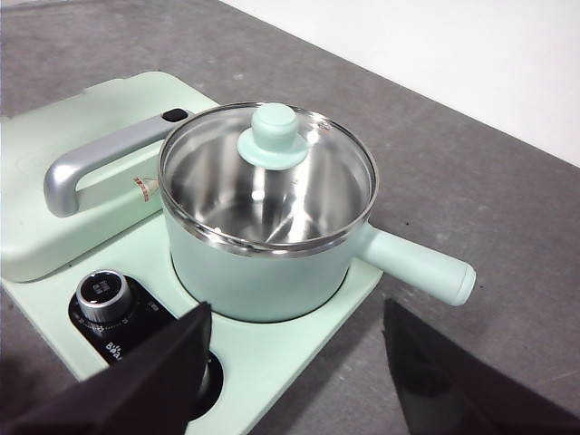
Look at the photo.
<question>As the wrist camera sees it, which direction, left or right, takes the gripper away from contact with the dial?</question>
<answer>Right.</answer>
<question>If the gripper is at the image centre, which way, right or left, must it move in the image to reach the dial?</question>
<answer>Left.</answer>
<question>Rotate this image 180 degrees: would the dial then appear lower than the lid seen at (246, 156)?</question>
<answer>No.</answer>
